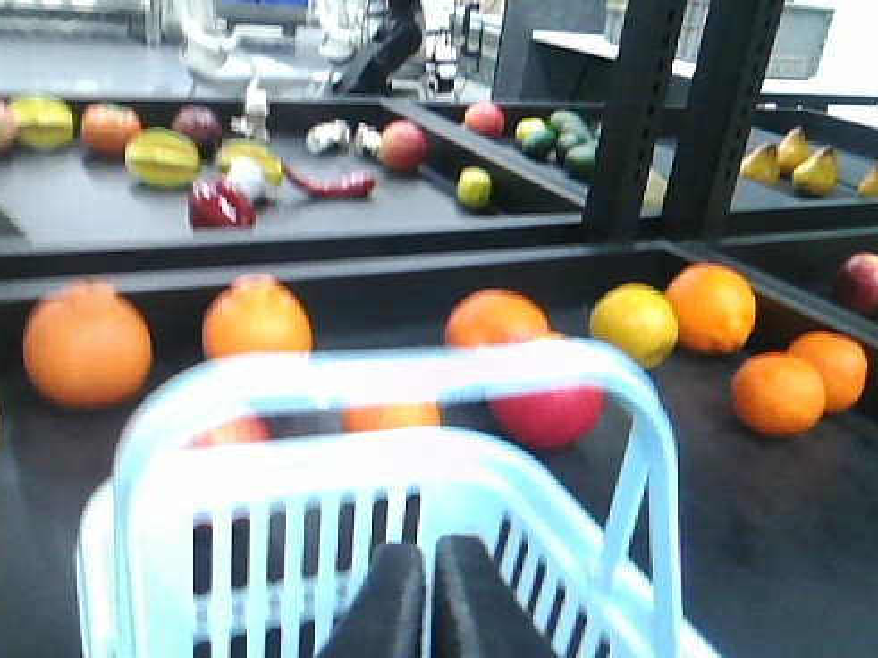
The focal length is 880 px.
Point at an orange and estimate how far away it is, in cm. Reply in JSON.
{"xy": [710, 297], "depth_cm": 89.6}
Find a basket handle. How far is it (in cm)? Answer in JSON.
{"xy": [274, 383], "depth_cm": 24.2}
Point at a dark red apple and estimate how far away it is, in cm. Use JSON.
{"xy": [869, 279], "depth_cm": 107.1}
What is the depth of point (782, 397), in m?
0.749
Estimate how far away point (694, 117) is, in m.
1.067
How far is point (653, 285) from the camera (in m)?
1.055
